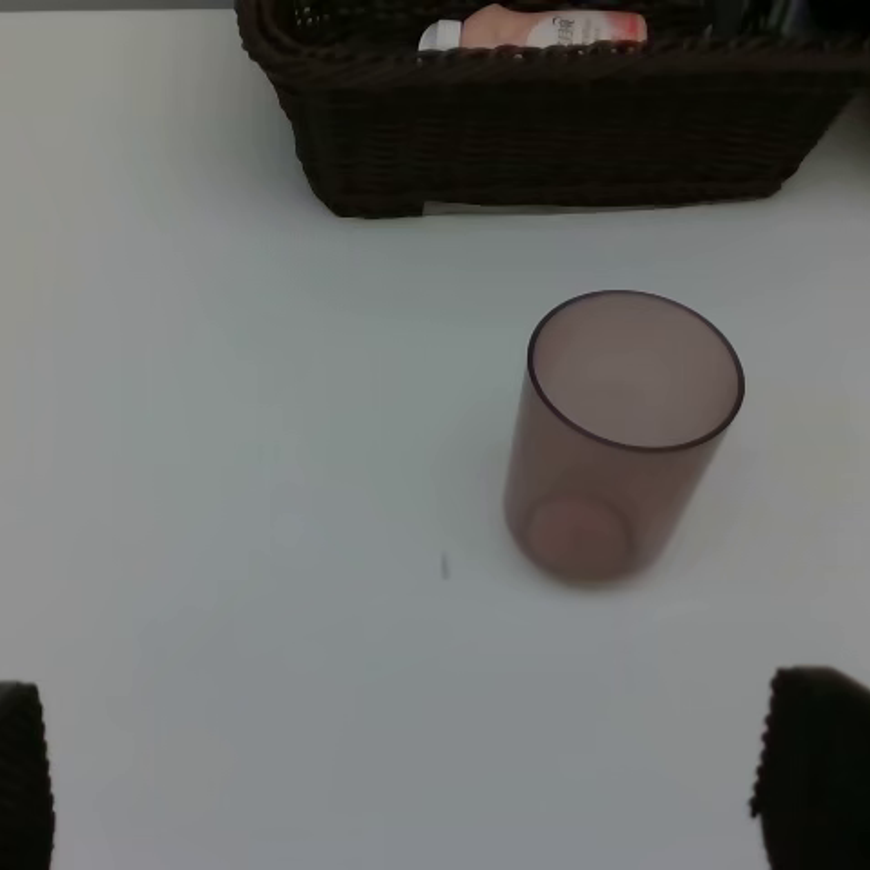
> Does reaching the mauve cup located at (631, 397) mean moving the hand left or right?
right
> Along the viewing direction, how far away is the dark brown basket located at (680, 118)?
around 49.0 centimeters
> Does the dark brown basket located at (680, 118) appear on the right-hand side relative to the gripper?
yes
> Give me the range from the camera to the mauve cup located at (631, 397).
around 39.5 centimeters
